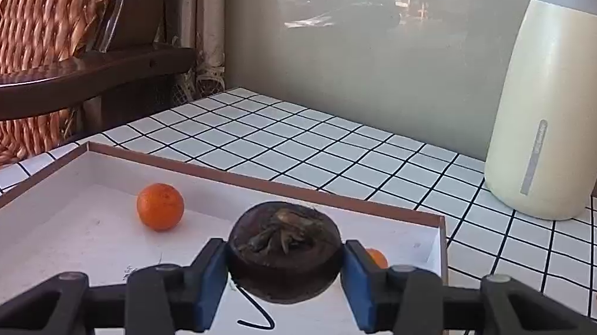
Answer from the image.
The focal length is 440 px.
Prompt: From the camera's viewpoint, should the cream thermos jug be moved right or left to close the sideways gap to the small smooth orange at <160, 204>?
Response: Left

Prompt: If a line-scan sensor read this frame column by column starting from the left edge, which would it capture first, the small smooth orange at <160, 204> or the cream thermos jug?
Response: The small smooth orange

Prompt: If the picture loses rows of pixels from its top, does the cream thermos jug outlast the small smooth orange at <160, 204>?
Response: No

